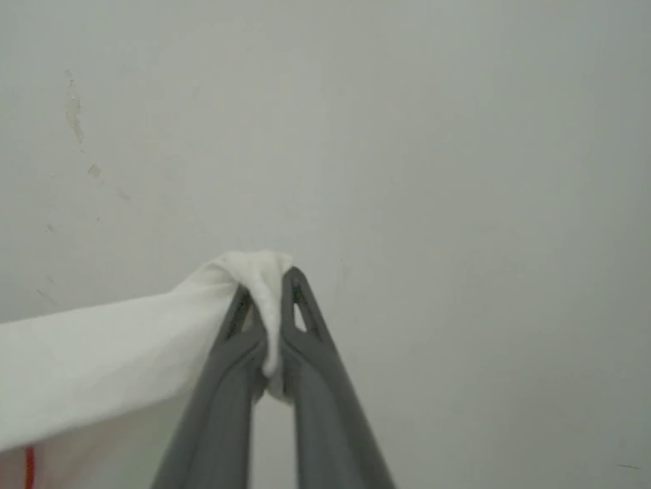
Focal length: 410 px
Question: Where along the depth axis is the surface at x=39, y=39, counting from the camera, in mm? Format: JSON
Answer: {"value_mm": 462}

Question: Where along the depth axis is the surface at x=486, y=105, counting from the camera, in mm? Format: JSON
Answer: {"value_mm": 434}

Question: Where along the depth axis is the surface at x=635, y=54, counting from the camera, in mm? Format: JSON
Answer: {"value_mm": 405}

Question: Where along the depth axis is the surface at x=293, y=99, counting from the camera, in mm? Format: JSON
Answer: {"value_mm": 459}

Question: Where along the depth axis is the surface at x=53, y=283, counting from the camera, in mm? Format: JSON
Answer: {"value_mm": 511}

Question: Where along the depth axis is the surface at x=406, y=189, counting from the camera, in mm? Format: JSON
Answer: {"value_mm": 467}

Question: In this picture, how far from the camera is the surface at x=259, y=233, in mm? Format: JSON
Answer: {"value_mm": 483}

